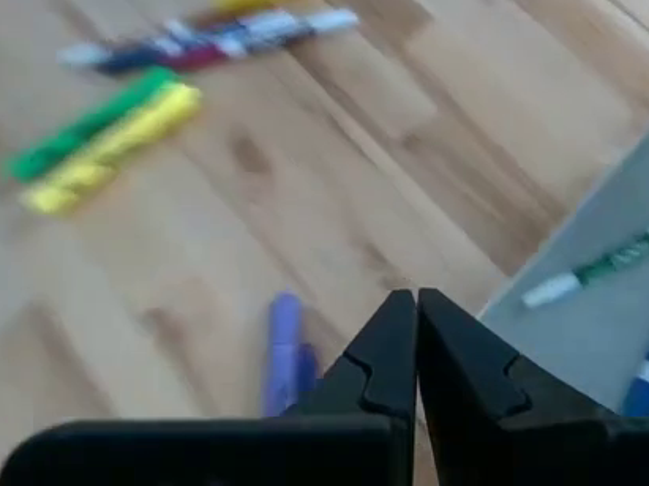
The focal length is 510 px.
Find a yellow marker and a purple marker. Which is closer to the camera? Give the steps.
Yellow marker: at (86, 172), depth ≈ 32.0 cm
Purple marker: at (286, 306), depth ≈ 28.6 cm
Compare the depths: 28.6 < 32.0
Closer: purple marker
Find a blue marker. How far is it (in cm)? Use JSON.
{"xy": [640, 403], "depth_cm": 25.7}
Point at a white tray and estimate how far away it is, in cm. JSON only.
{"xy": [585, 336], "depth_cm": 27.5}
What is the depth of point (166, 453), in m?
0.035
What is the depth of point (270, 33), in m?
0.341
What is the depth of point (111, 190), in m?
0.331
